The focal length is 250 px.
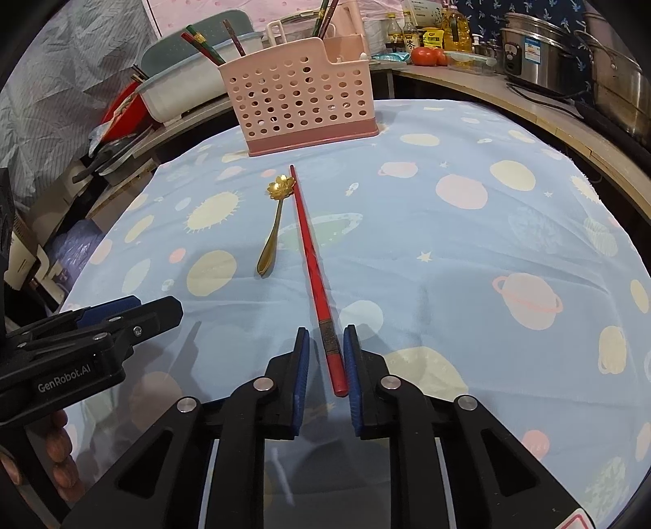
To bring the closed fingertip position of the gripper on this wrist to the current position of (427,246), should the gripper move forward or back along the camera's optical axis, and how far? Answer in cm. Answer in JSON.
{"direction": "forward", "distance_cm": 2.6}

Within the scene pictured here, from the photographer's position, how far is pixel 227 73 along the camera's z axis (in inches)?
8.79

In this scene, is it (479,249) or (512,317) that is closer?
(512,317)

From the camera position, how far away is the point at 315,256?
0.17 metres

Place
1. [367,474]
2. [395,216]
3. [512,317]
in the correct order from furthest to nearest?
[395,216] → [512,317] → [367,474]

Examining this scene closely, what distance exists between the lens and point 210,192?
27.1 centimetres

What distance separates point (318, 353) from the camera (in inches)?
4.92

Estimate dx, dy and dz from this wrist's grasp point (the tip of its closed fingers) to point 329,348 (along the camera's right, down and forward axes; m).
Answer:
(0.000, 0.000, -0.008)

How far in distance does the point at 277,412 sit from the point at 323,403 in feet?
0.15

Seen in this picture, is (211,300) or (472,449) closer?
(472,449)

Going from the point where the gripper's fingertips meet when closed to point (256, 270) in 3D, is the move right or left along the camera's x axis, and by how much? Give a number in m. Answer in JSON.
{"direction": "left", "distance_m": 0.050}

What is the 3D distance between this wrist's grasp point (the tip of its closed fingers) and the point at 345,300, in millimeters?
26

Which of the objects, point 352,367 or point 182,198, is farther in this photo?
point 182,198

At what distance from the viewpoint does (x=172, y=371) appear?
0.13 meters

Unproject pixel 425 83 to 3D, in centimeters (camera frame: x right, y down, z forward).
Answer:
(25.6, -49.7, 48.2)

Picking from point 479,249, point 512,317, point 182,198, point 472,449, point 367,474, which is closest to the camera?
point 472,449

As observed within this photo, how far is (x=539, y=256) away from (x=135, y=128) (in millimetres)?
1052

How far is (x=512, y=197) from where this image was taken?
0.17 meters

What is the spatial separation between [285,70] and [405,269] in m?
0.27

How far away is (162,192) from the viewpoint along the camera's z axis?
327mm

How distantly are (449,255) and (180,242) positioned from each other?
23.5cm

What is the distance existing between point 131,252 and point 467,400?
1.095 feet

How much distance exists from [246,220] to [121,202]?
29.18 inches

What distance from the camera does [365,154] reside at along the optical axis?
0.25 metres

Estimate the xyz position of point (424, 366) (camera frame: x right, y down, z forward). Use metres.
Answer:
(0.046, 0.044, 0.109)

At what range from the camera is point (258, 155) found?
31.5 cm

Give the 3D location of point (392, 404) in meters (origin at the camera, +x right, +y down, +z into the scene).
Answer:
(0.021, 0.041, 0.071)
